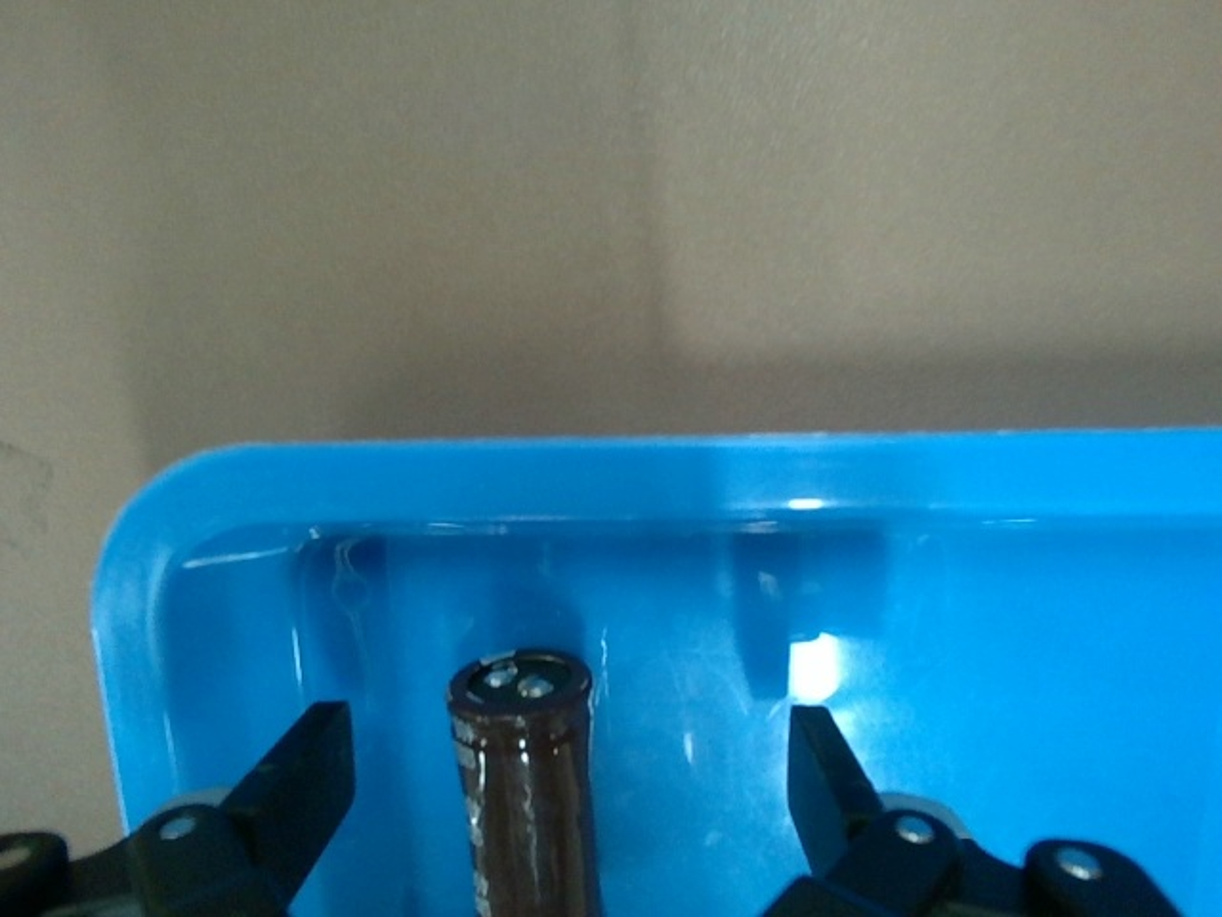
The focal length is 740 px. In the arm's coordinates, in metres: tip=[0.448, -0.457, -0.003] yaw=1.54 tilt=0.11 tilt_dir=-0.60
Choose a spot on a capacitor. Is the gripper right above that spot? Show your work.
Capacitor: pixel (526, 805)
Spot straight below the gripper: (570, 746)
Gap right in the picture ~ -0.006 m
Gap up in the picture ~ 0.001 m
Picture right, in the arm's axes = (cos(yaw), sin(yaw)) = (cos(1.54), sin(1.54)) = (0.031, 1.000)
Picture up, in the arm's axes = (-sin(yaw), cos(yaw)) = (-1.000, 0.031)
Move = gap right * picture right + gap up * picture up = -0.006 * (0.031, 1.000) + 0.001 * (-1.000, 0.031) = (-0.001, -0.006) m
Target = tip + move = (0.448, -0.457) + (-0.001, -0.006) = (0.447, -0.463) m
Length of the move = sqrt((-0.001)**2 + (-0.006)**2) = 0.006 m
Lined up (within 0.02 m)? 0.006 < 0.02, so yes
